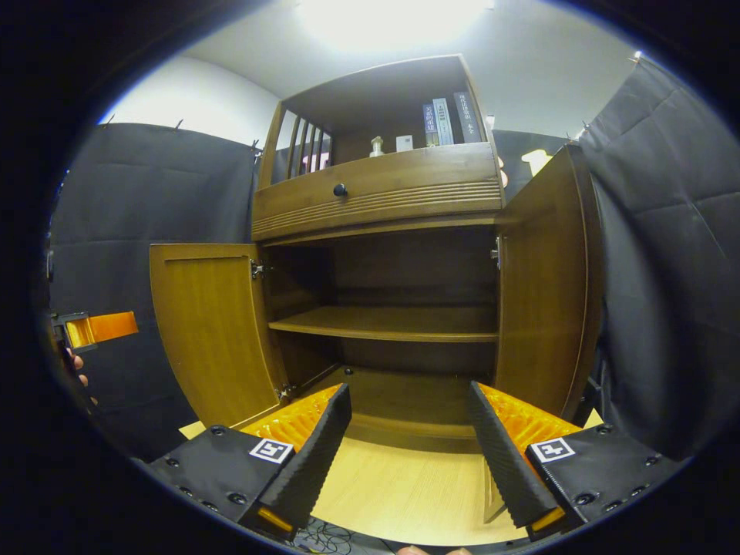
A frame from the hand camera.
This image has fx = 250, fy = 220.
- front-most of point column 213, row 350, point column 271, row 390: Point column 213, row 350
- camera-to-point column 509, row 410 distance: 3.5 inches
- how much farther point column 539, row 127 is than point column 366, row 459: 16.9 inches
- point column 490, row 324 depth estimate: 17.7 inches
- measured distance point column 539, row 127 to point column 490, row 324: 53.1 inches
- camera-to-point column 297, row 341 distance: 28.2 inches
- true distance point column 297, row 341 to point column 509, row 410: 27.8 inches
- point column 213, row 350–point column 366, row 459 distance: 18.5 inches
